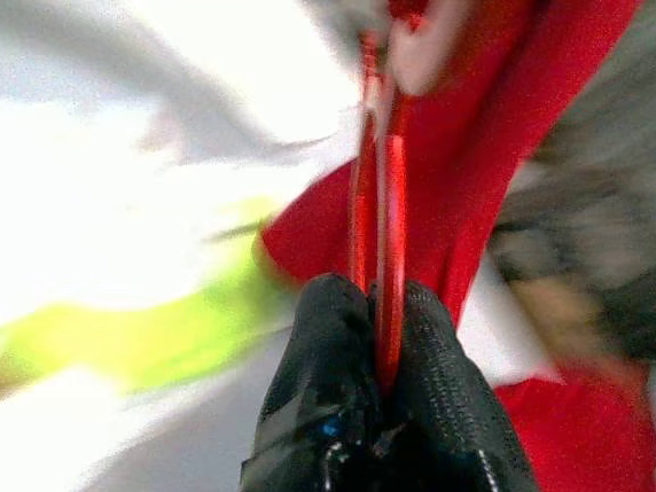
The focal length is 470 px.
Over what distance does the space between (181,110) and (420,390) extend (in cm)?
41.1

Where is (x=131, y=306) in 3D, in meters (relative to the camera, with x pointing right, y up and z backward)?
(-0.109, -0.034, -0.255)

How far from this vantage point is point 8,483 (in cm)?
17.9

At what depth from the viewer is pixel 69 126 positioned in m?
0.299

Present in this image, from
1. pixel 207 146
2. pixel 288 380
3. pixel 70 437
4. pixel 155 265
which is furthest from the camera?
pixel 207 146

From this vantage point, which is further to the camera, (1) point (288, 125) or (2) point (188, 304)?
(1) point (288, 125)

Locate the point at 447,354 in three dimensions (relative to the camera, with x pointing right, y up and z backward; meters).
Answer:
(0.017, -0.015, -0.064)

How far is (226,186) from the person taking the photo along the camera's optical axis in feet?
1.201

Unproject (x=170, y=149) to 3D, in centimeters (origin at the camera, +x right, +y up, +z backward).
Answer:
(-12.8, 7.8, -37.6)

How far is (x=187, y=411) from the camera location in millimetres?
256

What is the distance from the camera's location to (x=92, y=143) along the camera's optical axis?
30.1 centimetres

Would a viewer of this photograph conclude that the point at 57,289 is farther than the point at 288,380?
Yes

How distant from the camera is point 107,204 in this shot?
0.927 feet

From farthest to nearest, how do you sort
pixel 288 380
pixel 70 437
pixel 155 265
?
pixel 155 265
pixel 70 437
pixel 288 380

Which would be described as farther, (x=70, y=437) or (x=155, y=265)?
(x=155, y=265)

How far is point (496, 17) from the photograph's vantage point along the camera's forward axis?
0.064 metres

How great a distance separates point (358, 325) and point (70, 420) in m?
0.193

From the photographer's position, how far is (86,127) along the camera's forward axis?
33.3cm

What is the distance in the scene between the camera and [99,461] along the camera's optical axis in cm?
20.3

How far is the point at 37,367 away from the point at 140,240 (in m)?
0.098

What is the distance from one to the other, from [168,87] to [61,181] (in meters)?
0.188

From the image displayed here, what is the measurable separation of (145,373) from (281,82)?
1.371 ft
